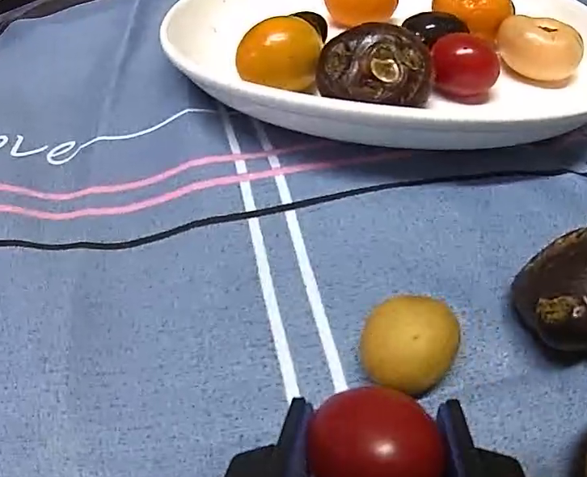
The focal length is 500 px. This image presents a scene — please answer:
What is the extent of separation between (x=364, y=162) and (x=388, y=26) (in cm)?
5.5

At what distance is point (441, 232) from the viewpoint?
16.6cm

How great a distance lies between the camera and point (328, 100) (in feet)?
0.531

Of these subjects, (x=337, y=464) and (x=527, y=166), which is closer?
(x=337, y=464)

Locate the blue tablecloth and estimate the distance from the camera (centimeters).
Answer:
(48, 339), 14.1 centimeters

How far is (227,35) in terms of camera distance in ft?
0.909

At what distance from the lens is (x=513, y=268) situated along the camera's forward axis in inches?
6.03

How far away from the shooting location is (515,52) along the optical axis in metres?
0.221

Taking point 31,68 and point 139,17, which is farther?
point 139,17

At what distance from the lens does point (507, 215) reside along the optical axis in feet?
0.558

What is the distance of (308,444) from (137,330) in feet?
0.227

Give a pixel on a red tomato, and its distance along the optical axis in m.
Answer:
[374, 451], 0.091 m

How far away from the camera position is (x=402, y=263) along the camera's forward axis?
15.8cm

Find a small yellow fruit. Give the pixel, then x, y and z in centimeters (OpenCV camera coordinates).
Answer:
(410, 341), at (2.8, 2.5, 11.7)

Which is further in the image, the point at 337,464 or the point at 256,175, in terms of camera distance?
the point at 256,175

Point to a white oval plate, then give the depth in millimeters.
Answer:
(405, 118), 157 millimeters

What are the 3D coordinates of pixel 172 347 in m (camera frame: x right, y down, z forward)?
(-0.036, 0.031, 0.141)

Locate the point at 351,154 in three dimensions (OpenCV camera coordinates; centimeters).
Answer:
(2.3, -3.4, 19.6)

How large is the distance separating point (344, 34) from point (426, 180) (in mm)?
64

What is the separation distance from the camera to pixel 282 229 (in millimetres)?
171

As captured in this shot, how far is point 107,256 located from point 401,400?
0.114 metres
